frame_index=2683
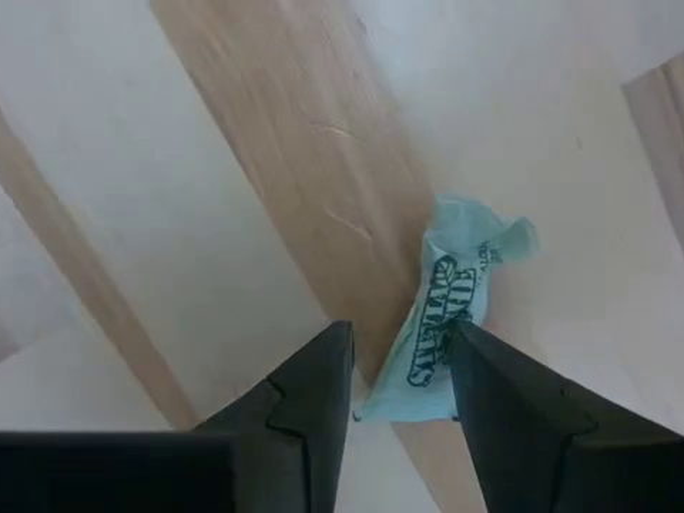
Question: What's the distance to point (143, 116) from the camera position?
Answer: The camera is 9.4 cm from point (143, 116).

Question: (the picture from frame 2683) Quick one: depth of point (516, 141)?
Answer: 10.6 cm.

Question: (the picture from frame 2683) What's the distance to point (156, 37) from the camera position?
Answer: Roughly 9.2 cm from the viewpoint.

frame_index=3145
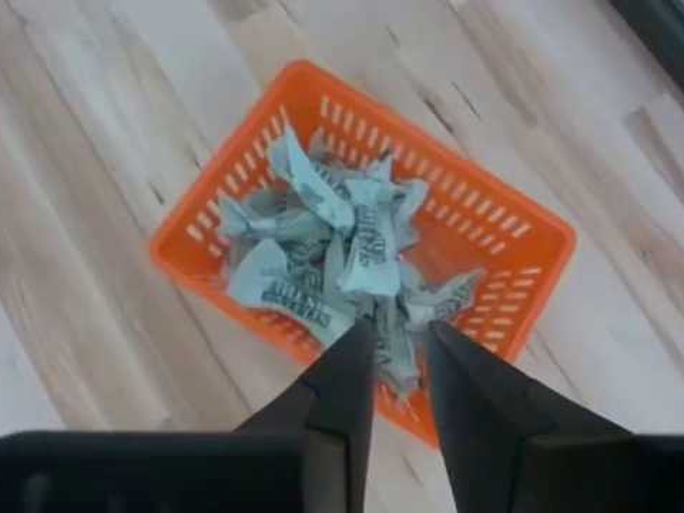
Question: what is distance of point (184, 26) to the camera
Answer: Point (184, 26) sits about 27.7 cm away.

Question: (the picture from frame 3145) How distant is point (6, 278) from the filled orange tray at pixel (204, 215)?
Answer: Straight line: 11.9 cm.

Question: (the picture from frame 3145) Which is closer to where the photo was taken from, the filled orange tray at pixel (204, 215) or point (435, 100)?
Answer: The filled orange tray at pixel (204, 215) is the nearer one.

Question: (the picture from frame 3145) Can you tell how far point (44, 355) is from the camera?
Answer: About 23.4 cm.

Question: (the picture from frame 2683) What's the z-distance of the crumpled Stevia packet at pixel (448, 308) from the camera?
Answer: Somewhere near 10.5 cm.

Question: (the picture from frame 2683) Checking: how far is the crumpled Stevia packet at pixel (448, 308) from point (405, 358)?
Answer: Looks like 1.5 cm.

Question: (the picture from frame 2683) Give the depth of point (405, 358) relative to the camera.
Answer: It's 10.5 cm away.

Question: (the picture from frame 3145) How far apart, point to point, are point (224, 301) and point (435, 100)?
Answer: roughly 17.5 cm

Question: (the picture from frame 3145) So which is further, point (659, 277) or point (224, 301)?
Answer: It would be point (659, 277).

